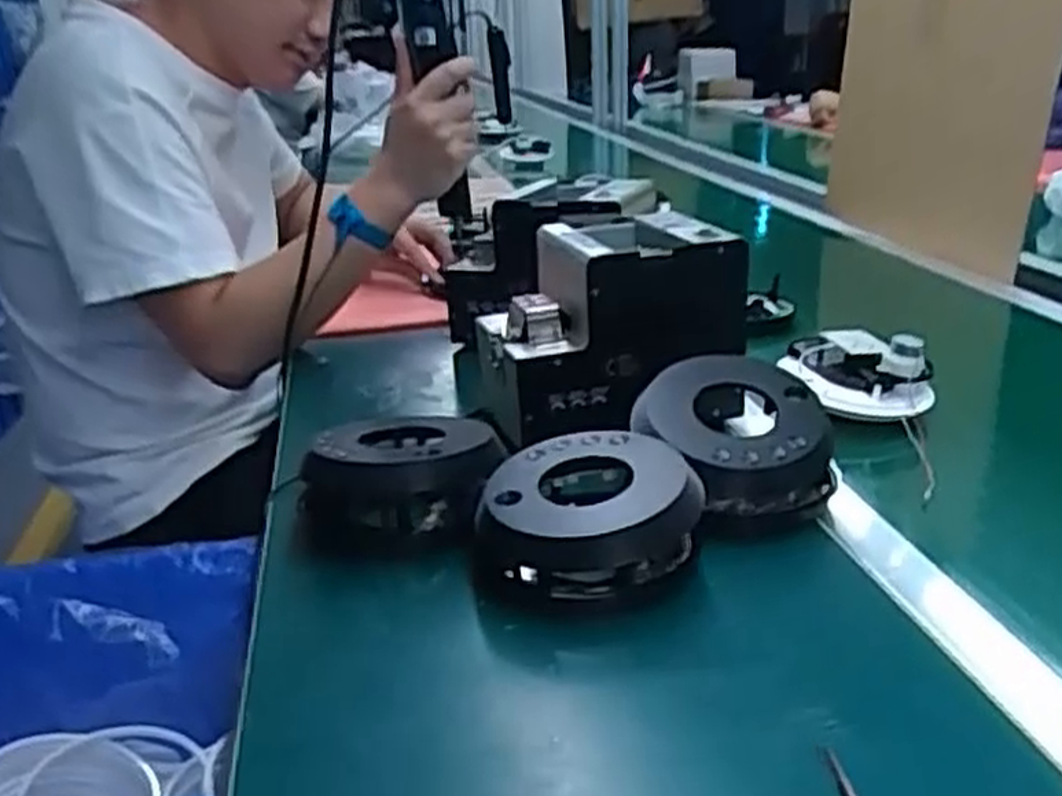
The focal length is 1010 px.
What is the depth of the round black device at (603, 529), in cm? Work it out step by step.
Edge pixels: (474, 517), (702, 517)
True size: about 13.4 cm
Size in pixels = 702 - 474 = 228 px
Depth = focal length * true size / size in pixels = 1010 * 13.4 / 228 = 59.4 cm
